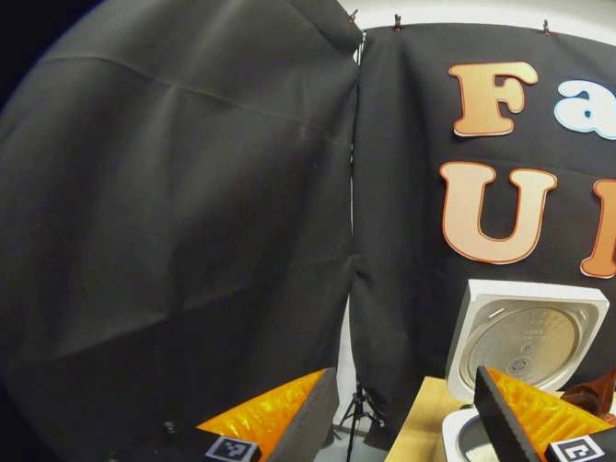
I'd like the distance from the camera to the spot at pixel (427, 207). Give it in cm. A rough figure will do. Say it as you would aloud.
eighty-three centimetres
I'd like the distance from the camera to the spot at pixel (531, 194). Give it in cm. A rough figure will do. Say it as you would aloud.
sixty-two centimetres
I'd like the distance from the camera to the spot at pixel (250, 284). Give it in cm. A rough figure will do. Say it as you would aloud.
sixty-one centimetres
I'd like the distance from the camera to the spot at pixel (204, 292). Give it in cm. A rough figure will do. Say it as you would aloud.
fifty-one centimetres
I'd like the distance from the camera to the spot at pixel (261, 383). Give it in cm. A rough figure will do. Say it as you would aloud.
sixty-two centimetres
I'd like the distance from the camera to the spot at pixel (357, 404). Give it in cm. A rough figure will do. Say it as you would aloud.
one hundred one centimetres
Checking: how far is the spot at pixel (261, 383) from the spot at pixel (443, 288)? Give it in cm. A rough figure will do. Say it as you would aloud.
sixty-one centimetres
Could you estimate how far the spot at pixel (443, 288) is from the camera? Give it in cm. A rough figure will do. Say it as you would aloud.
eighty centimetres
